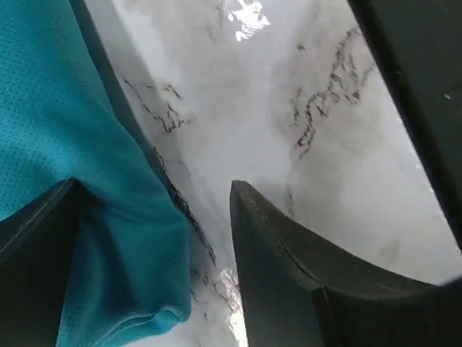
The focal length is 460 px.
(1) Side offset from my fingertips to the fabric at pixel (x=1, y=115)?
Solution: Left by 1.9 in
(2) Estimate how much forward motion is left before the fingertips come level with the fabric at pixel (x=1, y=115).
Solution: 0.6 in
